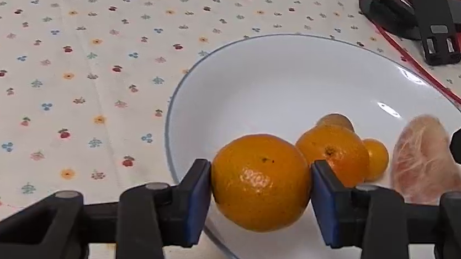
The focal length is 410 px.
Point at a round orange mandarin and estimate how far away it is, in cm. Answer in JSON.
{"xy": [260, 182], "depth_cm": 13.8}
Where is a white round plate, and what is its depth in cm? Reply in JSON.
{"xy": [269, 62], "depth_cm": 28.9}
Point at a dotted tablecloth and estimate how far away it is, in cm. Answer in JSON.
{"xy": [20, 46], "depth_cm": 28.5}
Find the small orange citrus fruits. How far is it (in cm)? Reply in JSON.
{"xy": [338, 153], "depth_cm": 21.4}
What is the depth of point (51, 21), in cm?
31.8
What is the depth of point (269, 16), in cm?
40.3
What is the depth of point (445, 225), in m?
0.09
